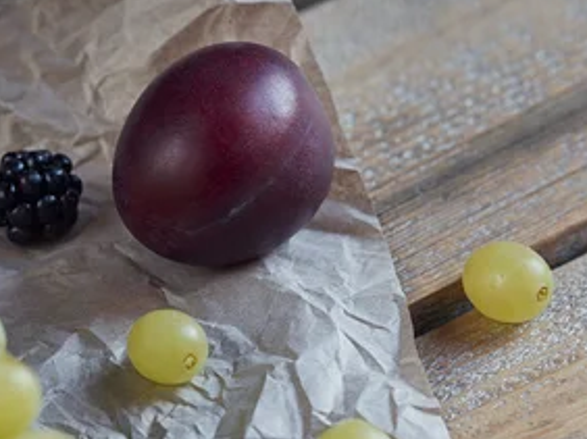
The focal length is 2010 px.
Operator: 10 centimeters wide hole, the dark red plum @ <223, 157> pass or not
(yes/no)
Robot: Yes
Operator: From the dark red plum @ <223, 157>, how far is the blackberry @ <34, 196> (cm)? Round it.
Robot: roughly 5 centimeters
